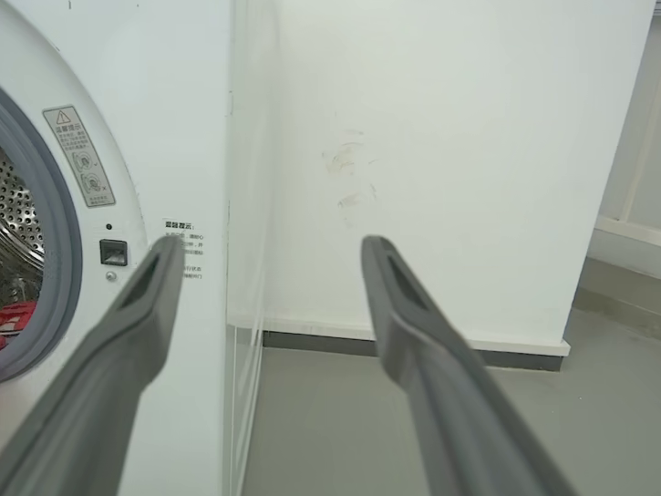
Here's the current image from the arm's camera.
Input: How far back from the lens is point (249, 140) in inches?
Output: The distance from the camera to point (249, 140) comes out to 16.2 inches.
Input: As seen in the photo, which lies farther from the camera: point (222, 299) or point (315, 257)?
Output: From the camera's viewpoint, the farther of point (222, 299) and point (315, 257) is point (315, 257).
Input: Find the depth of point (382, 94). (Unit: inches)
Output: Point (382, 94) appears at a camera distance of 35.6 inches.
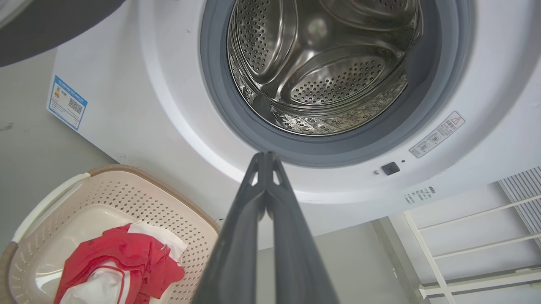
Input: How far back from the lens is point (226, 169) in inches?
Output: The distance from the camera to point (226, 169) comes out to 16.5 inches.
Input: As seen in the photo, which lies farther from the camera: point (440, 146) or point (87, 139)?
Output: From the camera's viewpoint, the farther of point (440, 146) and point (87, 139) is point (87, 139).
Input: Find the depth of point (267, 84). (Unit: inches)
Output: Point (267, 84) appears at a camera distance of 27.8 inches.
